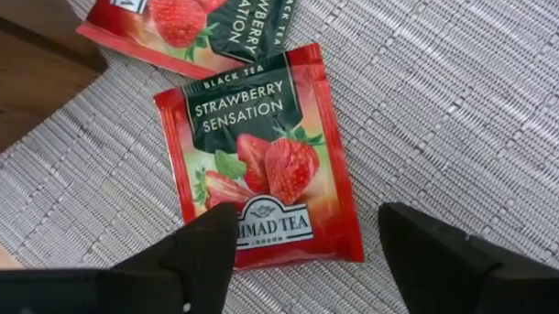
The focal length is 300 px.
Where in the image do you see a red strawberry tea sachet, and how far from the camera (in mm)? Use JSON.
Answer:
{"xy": [263, 161], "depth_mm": 109}

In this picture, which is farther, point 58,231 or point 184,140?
point 58,231

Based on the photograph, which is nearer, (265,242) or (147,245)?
(265,242)

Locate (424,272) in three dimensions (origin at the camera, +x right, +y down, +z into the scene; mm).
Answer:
(38, 31, 78)

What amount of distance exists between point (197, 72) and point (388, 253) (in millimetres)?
100

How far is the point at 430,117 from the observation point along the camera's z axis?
4.67 inches

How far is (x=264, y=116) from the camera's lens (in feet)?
0.360

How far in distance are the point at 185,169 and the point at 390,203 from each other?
7.6 centimetres

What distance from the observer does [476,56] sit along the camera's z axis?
11.7 cm

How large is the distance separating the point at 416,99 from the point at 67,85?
152mm

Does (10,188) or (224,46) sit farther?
(10,188)

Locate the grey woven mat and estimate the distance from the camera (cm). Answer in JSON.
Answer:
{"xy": [443, 101], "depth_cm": 11.8}

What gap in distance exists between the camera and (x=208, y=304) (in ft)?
0.243

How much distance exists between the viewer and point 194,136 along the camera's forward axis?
114 mm

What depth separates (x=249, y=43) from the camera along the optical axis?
123 millimetres

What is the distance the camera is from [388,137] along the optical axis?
4.75 inches

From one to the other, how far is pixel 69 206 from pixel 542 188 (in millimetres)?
204

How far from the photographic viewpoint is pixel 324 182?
0.351 feet

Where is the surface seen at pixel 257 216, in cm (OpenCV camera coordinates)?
(-0.8, 2.2, 10.9)
